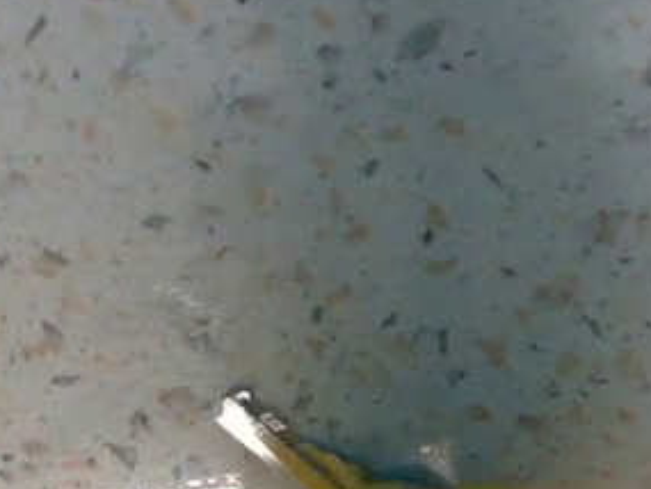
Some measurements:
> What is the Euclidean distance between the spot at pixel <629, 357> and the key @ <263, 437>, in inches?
1.5 inches
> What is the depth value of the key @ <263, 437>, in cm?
9.5 centimetres
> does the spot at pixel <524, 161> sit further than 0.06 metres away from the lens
yes
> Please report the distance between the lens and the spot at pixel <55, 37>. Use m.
0.081 metres
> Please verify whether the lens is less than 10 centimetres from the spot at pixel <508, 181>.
yes
